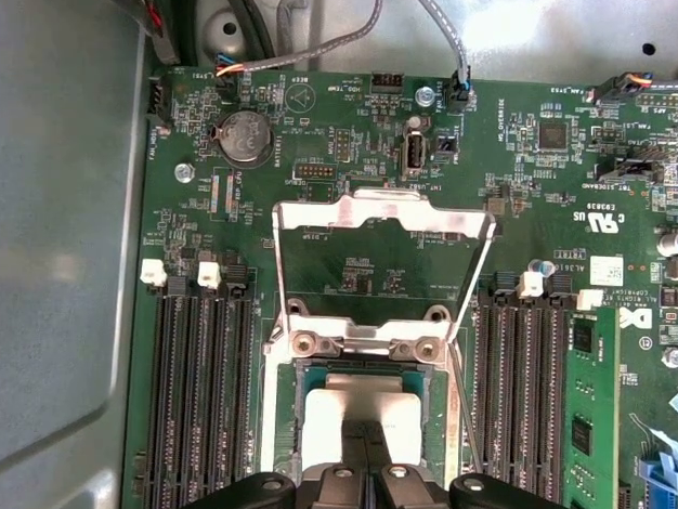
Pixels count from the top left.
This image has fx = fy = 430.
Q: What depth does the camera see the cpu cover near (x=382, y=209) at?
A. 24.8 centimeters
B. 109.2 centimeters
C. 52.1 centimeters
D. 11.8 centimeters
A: D
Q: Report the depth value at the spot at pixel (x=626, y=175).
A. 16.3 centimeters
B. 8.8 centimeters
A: A
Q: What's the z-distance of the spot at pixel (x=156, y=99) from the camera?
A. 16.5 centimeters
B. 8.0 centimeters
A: A
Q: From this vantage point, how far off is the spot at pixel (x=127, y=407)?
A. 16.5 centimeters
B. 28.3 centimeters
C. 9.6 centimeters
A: A
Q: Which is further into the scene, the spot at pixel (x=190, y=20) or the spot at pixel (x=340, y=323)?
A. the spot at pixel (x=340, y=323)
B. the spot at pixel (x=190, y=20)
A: B
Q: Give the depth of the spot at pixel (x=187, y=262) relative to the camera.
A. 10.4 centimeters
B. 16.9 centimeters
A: B
